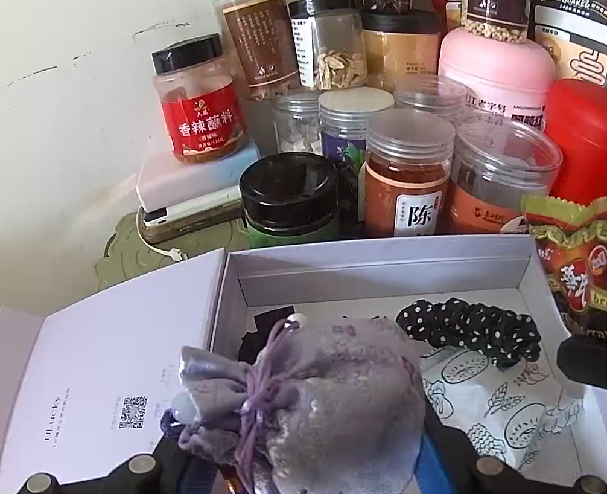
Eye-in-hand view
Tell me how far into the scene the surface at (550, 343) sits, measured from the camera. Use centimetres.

It's roughly 21.2 centimetres from the lens.

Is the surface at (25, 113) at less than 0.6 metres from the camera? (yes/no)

Yes

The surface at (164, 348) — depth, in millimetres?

I'd say 200 millimetres.

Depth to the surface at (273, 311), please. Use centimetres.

The surface at (273, 311) sits about 23.8 centimetres away.

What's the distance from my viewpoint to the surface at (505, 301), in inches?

Close to 10.2 inches.

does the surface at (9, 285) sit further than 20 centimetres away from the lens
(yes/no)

Yes

